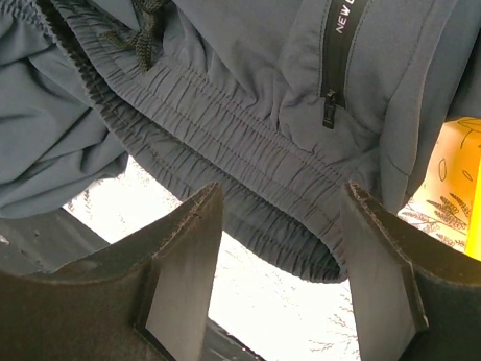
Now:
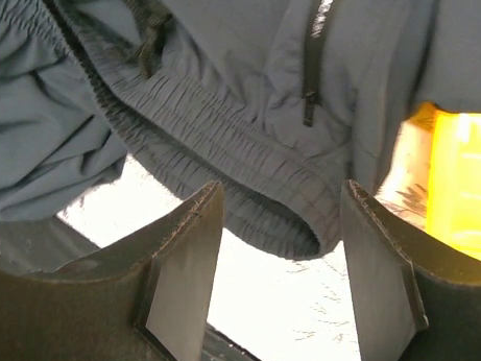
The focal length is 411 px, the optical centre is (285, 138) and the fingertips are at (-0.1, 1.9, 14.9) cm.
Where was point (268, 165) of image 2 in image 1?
[283, 171]
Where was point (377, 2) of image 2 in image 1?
out of view
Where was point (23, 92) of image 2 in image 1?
[14, 82]
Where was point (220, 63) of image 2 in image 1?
[227, 54]
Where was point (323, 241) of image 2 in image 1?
[343, 266]
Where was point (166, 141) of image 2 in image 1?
[170, 138]
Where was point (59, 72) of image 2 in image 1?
[52, 59]
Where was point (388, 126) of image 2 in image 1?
[423, 136]
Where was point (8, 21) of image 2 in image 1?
out of view
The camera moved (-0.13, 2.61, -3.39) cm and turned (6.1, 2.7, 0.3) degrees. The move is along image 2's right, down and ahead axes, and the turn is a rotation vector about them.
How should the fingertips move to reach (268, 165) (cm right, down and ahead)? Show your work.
In image 1: (283, 171)
Lens distortion: small
Without the rotation = (283, 171) rotated by (-6.1, -2.7, -0.3) degrees = (264, 216)
Shift in y = 216 - 165 = 51 px
Pixels from centre = 216 - 138 = 78 px
Depth = (focal length · move down - pixels from centre · move ahead) / shift = (411 · 2.61 - 78 · (-3.39)) / 51 = (1072.71 - (-264.42)) / 51 = 1337.13 / 51 = 26.2 cm
Right of the camera = (x - centre x) · depth / focal length = (268 - 285) · 26.2 / 411 = -1.1 cm
Down from the camera = (y - centre y) · depth / focal length = (165 - 138) · 26.2 / 411 = 1.7 cm
From the fingertips = (right, down, depth) - fingertips = (-1.1, 1.7, 26.2) - (-0.1, 1.9, 14.9) = (-1.0, -0.2, 11.3) cm
Would the fingertips close on that exact spot? no
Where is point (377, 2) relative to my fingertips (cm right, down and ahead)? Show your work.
In image 1: out of view, so can't triangulate
Estimated depth ≈ 20.0 cm
Right of the camera = (x - centre x) · depth / focal length = (377 - 285) · 20.0 / 411 = 4.5 cm
Down from the camera = (y - centre y) · depth / focal length = (2 - 138) · 20.0 / 411 = -6.6 cm
From the fingertips = (right, down, depth) - fingertips = (4.5, -6.6, 20.0) - (-0.1, 1.9, 14.9) = (4.6, -8.5, 5.1) cm
Would the fingertips close on that exact spot? no
